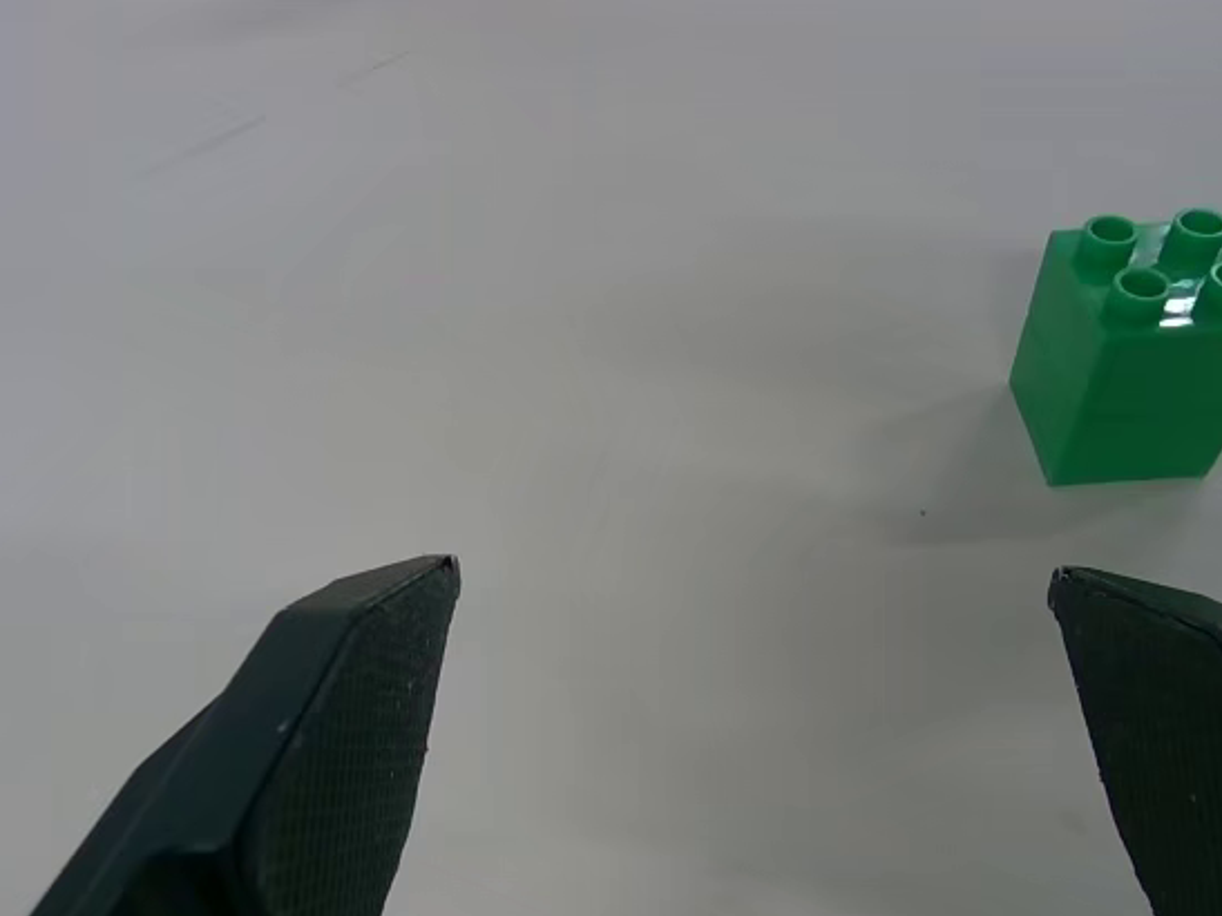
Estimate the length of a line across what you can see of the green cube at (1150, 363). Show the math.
Actual span ≈ 5.0 cm
Opposite edges: (1143, 226), (1157, 476)
Apparent span = √((1157 - 1143)² + (476 - 226)²) = 250 px
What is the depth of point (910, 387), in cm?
20.0
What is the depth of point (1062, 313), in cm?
17.3
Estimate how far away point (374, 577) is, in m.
0.091
